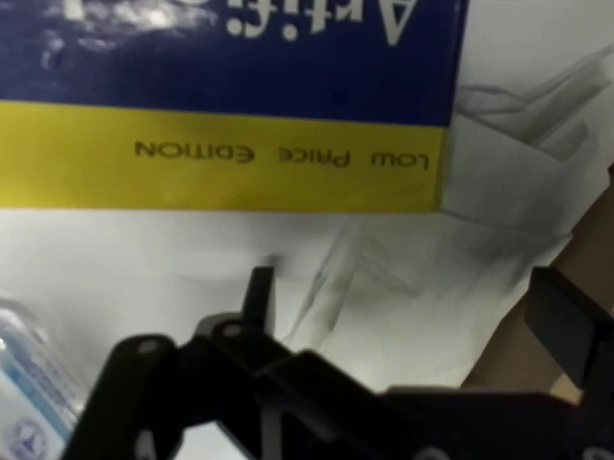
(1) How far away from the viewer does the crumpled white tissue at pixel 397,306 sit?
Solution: 18.3 cm.
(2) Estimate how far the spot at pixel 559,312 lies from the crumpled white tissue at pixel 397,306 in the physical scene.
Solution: 6.0 cm.
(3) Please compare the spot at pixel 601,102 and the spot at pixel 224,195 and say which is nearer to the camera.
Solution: The spot at pixel 224,195.
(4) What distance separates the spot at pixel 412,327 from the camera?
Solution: 18.5 cm.
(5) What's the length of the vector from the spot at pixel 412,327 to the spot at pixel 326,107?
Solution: 10.2 cm.
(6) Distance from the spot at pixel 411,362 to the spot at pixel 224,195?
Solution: 11.2 cm.
